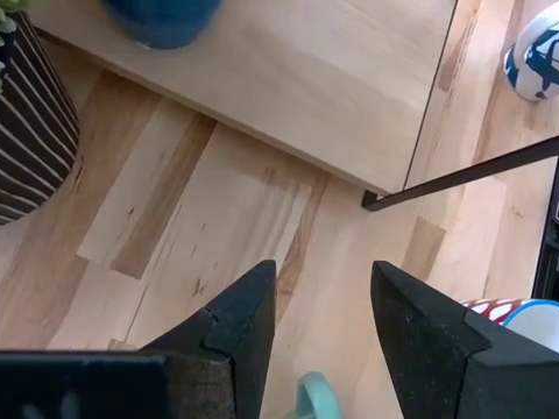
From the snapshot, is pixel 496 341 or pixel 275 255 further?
pixel 275 255

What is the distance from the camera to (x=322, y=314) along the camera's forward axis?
284mm

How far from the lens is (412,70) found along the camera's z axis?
0.946 ft

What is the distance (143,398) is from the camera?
0.035 meters

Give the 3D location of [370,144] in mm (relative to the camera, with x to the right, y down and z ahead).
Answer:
(65, -46, 267)

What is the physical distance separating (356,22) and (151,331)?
267 mm

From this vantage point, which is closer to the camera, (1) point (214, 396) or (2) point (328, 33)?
(1) point (214, 396)

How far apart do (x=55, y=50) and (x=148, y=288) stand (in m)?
0.180

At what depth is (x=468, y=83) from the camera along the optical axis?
1.181 ft

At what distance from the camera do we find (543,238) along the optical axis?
1.143 ft

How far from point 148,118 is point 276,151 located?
0.097 metres

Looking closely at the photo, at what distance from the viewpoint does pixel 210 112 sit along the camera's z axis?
9.72 inches

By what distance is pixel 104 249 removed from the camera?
255 millimetres

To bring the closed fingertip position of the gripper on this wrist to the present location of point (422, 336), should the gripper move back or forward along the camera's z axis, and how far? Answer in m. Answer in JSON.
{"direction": "back", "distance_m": 0.036}

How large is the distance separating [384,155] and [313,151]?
0.177 feet

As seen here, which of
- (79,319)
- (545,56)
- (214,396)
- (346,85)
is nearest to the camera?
(214,396)

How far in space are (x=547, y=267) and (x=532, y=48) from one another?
8.01 inches

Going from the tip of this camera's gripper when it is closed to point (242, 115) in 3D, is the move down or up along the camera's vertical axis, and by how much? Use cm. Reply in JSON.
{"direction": "up", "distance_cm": 8.1}

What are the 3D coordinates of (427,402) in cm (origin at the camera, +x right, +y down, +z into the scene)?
(2.9, 3.8, 7.2)

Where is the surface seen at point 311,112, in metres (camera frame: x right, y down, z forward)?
(0.022, -0.067, 0.260)

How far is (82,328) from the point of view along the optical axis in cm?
24.4

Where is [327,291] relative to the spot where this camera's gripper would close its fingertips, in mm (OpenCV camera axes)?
(23, 43, 179)

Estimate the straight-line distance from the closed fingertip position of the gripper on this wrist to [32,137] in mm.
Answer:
168

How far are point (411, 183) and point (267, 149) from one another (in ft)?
0.424

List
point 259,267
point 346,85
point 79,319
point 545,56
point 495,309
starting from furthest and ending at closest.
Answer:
point 545,56 > point 346,85 > point 79,319 > point 495,309 > point 259,267

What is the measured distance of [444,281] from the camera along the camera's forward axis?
314 millimetres

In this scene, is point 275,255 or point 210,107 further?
point 275,255
